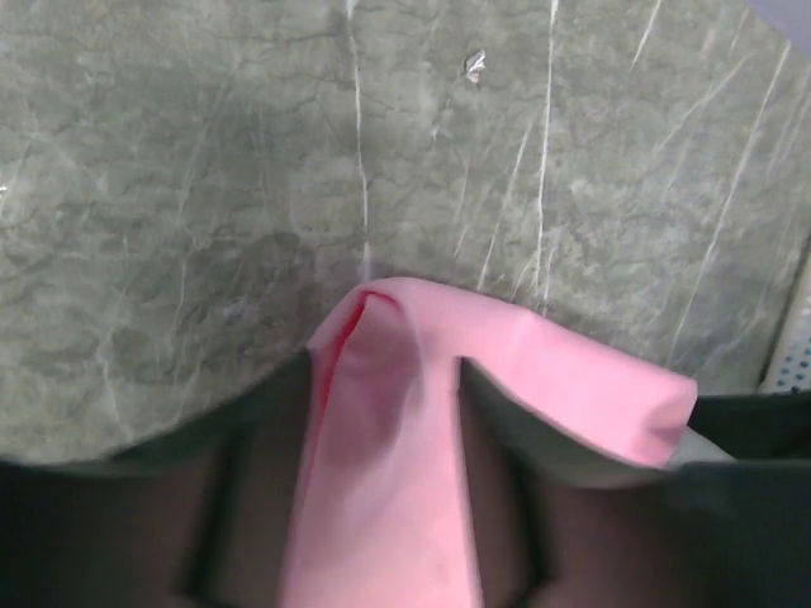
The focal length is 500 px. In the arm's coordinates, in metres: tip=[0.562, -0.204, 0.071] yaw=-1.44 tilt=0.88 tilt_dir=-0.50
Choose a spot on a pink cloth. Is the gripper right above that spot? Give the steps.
Pink cloth: pixel (382, 537)
Going straight down, the gripper lands at: (357, 352)
Error right in the image ≈ 0.010 m
Error up in the image ≈ -0.074 m
Image right, in the arm's axes = (cos(yaw), sin(yaw)) = (cos(-1.44), sin(-1.44)) = (0.130, -0.991)
Image up, in the arm's axes = (-sin(yaw), cos(yaw)) = (0.991, 0.130)
Move = error right * image right + error up * image up = 0.010 * (0.130, -0.991) + (-0.074) * (0.991, 0.130) = (-0.072, -0.020) m
Target = tip + move = (0.562, -0.204) + (-0.072, -0.020) = (0.490, -0.224) m
Length of the move = sqrt((-0.072)^2 + (-0.020)^2) = 0.075 m
Lined up (within 0.02 m)? 0.075 >= 0.02, so no
